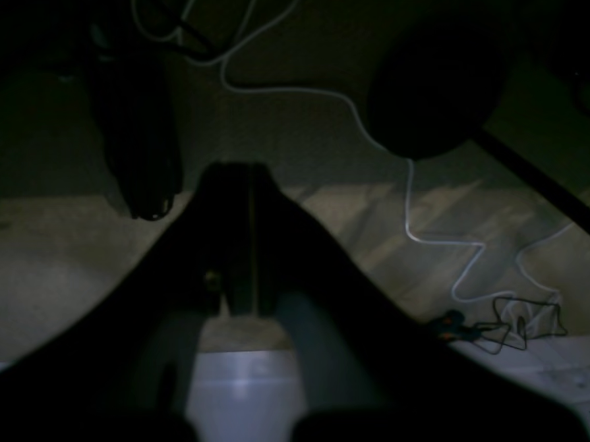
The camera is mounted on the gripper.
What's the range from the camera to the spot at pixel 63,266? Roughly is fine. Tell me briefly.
The depth of the spot at pixel 63,266 is 0.71 m.
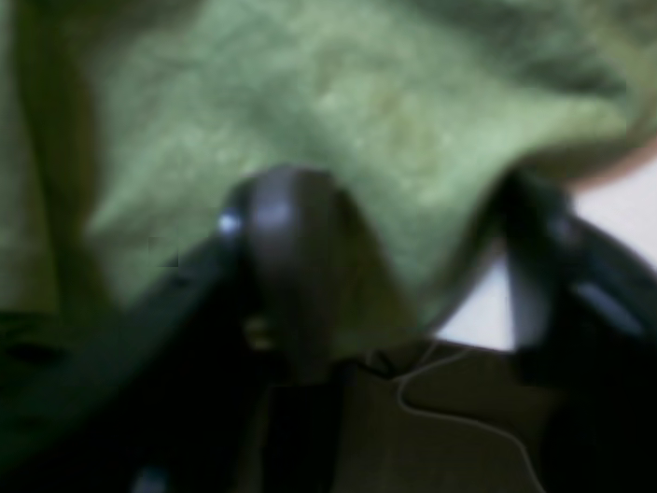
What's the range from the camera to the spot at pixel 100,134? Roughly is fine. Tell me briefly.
The depth of the spot at pixel 100,134 is 0.13 m.
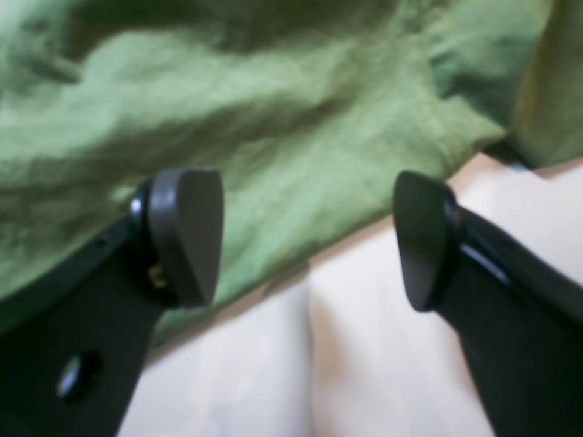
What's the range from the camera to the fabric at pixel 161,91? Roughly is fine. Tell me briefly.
The depth of the fabric at pixel 161,91 is 0.17 m.
